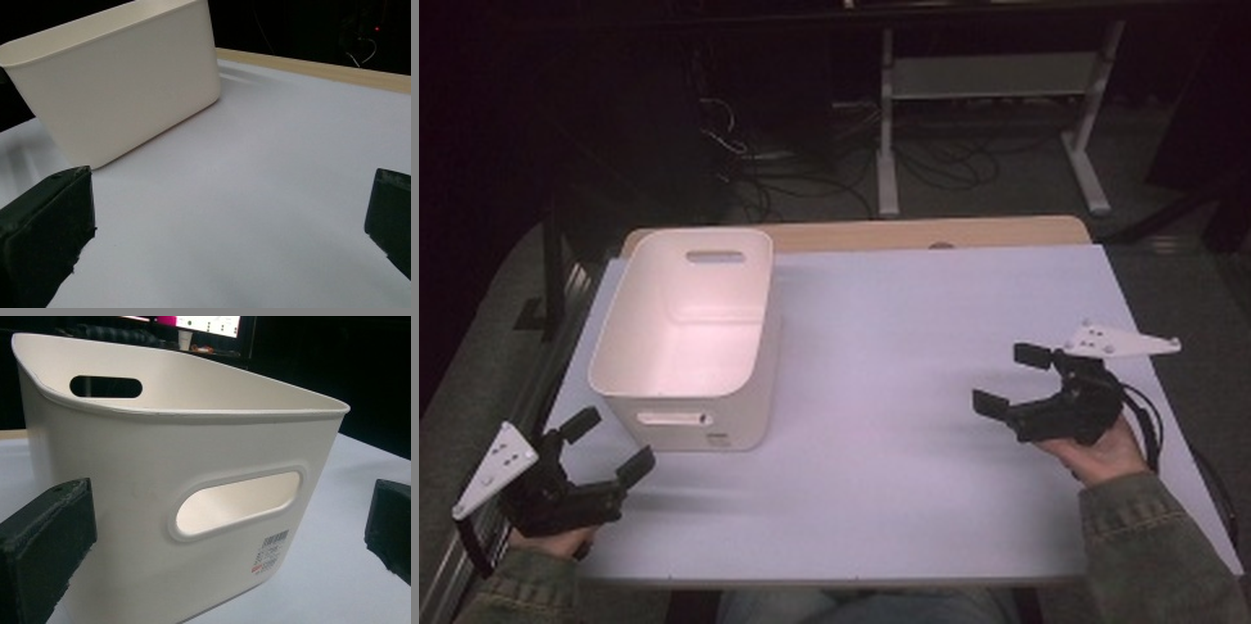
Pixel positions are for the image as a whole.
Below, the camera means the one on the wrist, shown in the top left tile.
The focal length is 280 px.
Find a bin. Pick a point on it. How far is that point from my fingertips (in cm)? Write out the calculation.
Where the fingertips would meet: pixel (223, 170), depth ≈ 11.2 cm
Bin: pixel (116, 77), depth ≈ 30.8 cm
Ahead = object depth - fingertip depth = 30.8 - 11.2 = 19.6 cm
Right of the fingertips ≈ -10.3 cm
Down from the fingertips ≈ -9.1 cm
Distance = √(ahead² + right² + down²) = √(19.6² + (-10.3)² + (-9.1)²) = 23.9 cm
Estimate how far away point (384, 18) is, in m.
1.446
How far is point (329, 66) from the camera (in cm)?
49.4
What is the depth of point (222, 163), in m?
0.312
